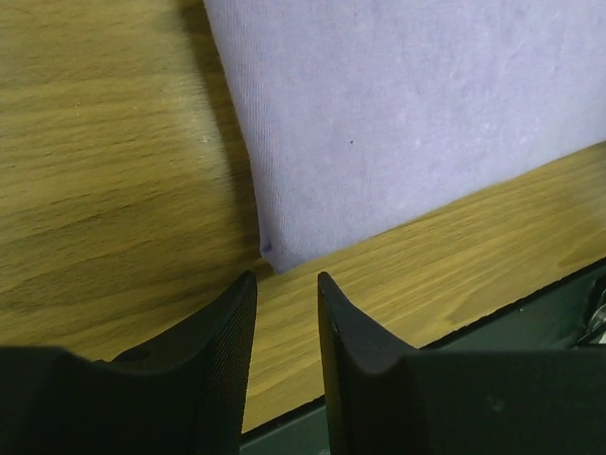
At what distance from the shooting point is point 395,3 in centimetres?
11.8

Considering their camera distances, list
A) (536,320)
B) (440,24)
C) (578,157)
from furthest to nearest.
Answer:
(536,320)
(578,157)
(440,24)

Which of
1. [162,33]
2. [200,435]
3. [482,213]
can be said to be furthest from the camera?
[482,213]

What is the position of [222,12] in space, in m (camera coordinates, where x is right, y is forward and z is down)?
(-0.020, 0.098, -0.053)

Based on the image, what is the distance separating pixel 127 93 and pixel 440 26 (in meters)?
0.099

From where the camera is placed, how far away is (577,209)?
25.7 centimetres

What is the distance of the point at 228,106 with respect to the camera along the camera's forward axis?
0.120 m

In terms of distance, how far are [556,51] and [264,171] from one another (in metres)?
0.132

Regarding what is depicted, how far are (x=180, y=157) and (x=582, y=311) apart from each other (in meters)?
0.368

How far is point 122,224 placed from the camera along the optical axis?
0.120 m

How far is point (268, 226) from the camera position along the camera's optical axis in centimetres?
12.8

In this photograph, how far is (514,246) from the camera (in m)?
0.240

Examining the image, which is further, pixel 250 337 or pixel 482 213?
pixel 482 213

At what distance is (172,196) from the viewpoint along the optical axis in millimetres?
123

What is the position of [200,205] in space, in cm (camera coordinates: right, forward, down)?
(-3.3, 12.9, -0.7)

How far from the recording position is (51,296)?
11.9 centimetres

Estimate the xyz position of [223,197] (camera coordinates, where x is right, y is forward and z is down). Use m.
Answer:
(-0.027, 0.132, -0.010)

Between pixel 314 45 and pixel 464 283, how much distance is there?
17.2 centimetres

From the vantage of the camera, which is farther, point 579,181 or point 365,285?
point 579,181

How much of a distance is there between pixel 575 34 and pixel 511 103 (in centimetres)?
3.9

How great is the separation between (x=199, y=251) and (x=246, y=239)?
0.056ft

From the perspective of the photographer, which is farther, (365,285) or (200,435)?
(365,285)

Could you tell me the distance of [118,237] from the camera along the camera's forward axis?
4.76 inches
